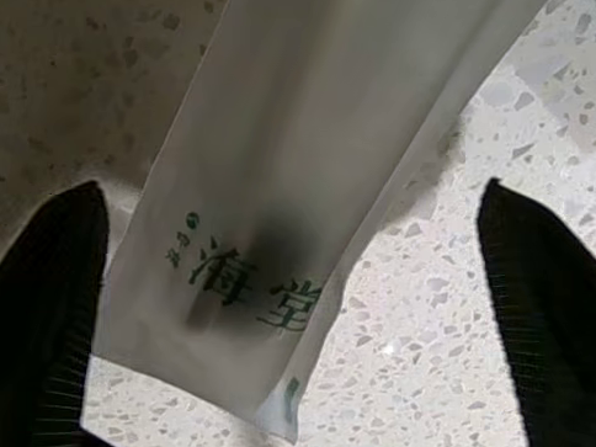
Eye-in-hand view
Input: Less than 50 millimetres from the camera: is that where the point at (342, 60) is?
Output: No.
Input: Locate a sachet with one point.
Output: (352, 73)
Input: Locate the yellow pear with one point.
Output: No yellow pear in this image.
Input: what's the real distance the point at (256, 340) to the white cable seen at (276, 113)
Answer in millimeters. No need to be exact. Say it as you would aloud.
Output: Not in the image.
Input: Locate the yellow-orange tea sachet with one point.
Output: No yellow-orange tea sachet visible.
Input: Measure the straight-line distance from the point at (196, 265) to the point at (273, 280). Answer in millimeters. No need to be exact. Say it as you would aloud.
Output: Twelve millimetres.
